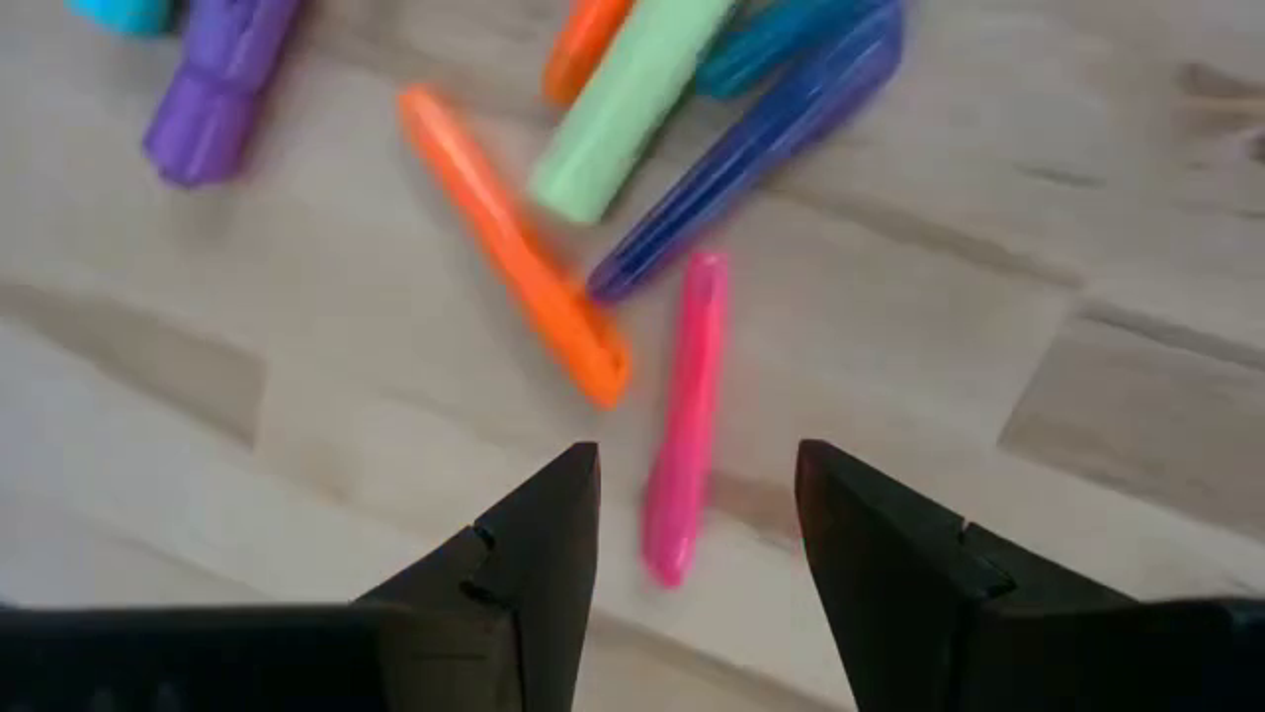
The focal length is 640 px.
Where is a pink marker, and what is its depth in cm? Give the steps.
Position in the image: (678, 477)
Edge pixels: (660, 583), (718, 254)
Apparent size = √((718 − 660)² + (583 − 254)²) = 334 px
Real size ≈ 8.7 cm
Distance = focal length × real size ÷ apparent size = 640 × 8.7 ÷ 334 = 16.7 cm
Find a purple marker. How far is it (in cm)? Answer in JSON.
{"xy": [234, 36], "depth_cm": 14.1}
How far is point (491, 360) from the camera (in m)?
0.168
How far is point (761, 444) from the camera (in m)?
0.162
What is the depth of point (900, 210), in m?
0.141
